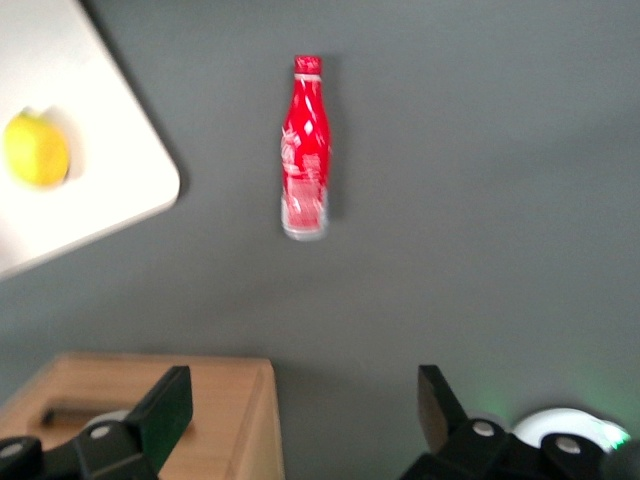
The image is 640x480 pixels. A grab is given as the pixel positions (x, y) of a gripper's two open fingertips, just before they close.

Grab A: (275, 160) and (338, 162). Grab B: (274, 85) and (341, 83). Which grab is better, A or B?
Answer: A

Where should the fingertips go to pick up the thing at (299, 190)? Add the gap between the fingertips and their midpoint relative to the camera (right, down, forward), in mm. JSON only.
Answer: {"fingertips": [[274, 148], [339, 149]], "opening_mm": 73, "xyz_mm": [-20, -102, 429]}

